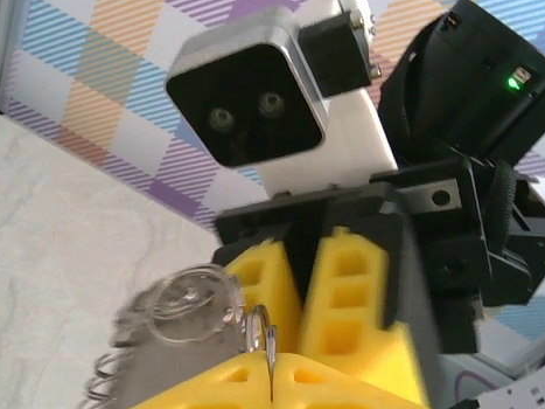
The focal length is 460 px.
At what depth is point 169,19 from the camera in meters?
0.635

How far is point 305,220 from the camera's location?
0.165 metres

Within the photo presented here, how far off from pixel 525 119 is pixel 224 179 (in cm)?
57.4

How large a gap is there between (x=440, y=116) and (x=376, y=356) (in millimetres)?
134

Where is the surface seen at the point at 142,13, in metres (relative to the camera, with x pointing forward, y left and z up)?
(0.637, 0.181, 0.267)

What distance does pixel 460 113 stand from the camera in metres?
0.200

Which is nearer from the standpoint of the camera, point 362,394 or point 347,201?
point 362,394

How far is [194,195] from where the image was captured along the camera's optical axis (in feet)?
2.530

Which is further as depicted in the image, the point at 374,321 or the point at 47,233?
the point at 47,233

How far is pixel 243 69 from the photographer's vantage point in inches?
5.40

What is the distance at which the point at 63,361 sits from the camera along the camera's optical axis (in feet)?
1.481

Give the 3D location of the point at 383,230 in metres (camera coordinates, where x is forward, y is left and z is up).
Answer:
(0.134, -0.032, -0.008)

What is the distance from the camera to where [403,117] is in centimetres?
21.1

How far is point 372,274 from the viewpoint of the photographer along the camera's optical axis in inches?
4.84

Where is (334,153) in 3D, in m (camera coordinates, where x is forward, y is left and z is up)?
(0.174, -0.024, 0.019)

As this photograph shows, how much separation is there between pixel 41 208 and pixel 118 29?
276mm

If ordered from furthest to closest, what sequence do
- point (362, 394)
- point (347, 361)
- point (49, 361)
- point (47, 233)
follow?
point (47, 233)
point (49, 361)
point (347, 361)
point (362, 394)

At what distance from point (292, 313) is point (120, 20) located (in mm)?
627

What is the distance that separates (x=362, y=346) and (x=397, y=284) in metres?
0.019

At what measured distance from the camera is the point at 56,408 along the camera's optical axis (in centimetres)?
41.7

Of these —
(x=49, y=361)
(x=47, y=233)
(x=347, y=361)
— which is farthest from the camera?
(x=47, y=233)

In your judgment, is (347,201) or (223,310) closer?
(223,310)

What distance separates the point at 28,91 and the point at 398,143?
0.700 m
